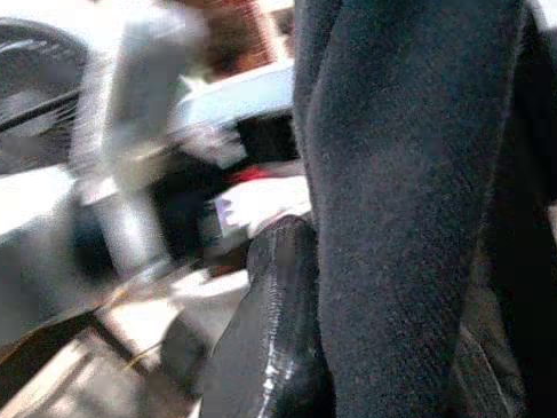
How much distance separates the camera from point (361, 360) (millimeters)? About 54 millimeters
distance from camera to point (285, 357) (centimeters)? About 5.7 centimeters
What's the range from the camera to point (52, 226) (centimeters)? About 16.3 centimeters
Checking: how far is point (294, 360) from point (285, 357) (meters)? About 0.001 meters
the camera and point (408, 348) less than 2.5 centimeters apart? No
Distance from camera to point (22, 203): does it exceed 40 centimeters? No
